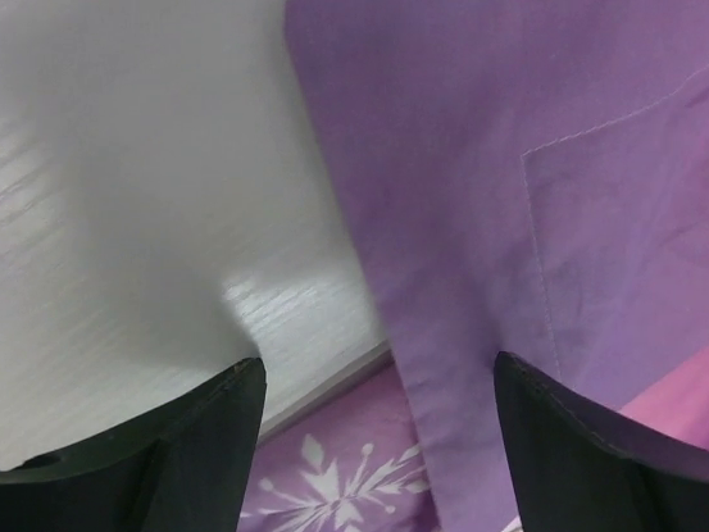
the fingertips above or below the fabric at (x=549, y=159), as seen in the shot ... below
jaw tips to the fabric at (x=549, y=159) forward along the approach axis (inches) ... 1.2
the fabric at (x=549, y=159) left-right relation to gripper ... right
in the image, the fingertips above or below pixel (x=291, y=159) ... below
